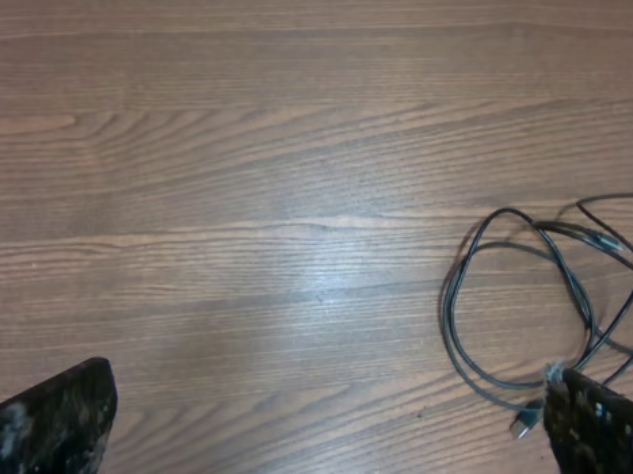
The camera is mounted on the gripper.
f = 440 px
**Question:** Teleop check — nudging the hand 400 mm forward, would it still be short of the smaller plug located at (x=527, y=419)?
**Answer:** No.

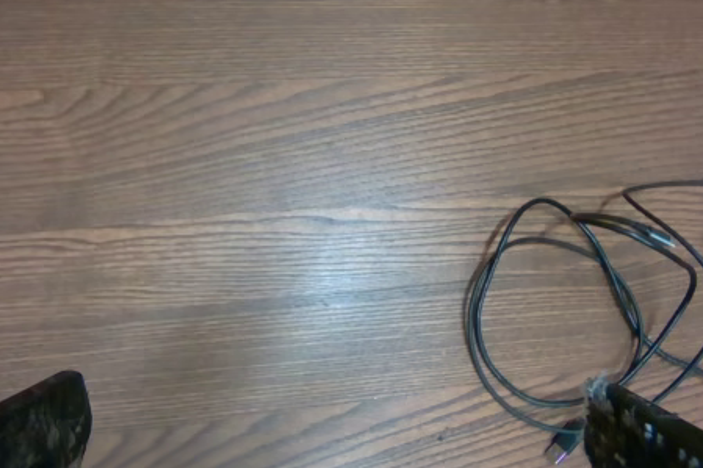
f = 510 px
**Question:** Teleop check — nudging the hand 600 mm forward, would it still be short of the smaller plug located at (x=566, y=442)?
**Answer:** No.

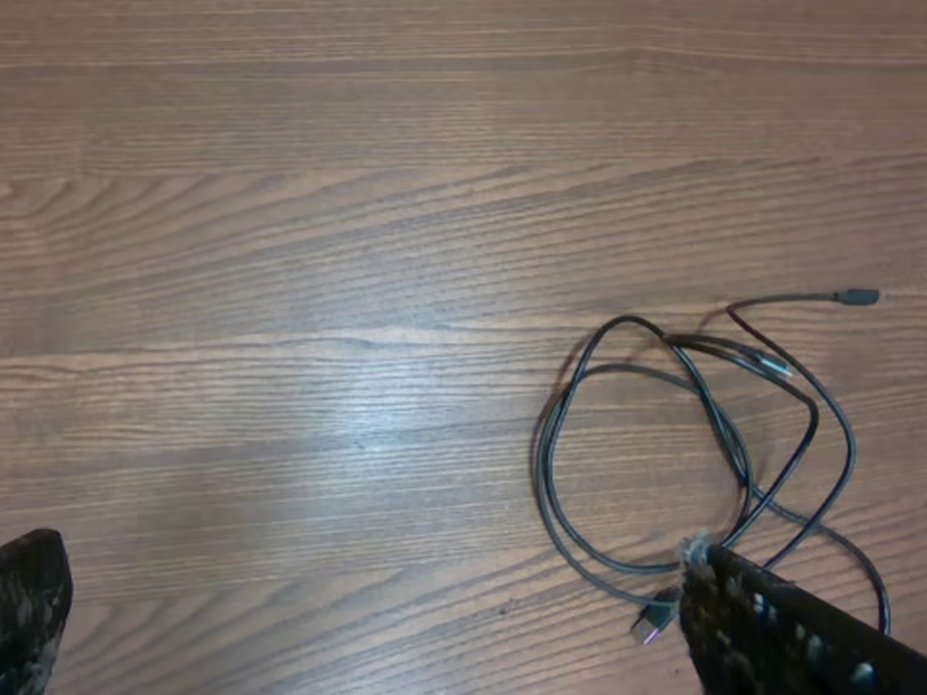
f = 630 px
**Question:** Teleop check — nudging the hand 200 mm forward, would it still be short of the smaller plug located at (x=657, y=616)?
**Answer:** Yes.

